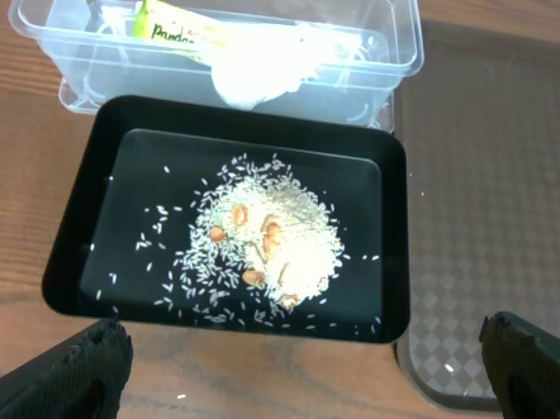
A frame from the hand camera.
the shallow black tray at x=151, y=134 width, estimated: 7 inches
the shallow black tray at x=151, y=134 camera depth: 15 inches
the shallow black tray at x=151, y=134 len: 11 inches
true distance the dark brown serving tray at x=547, y=242 to the shallow black tray at x=151, y=134: 15 inches
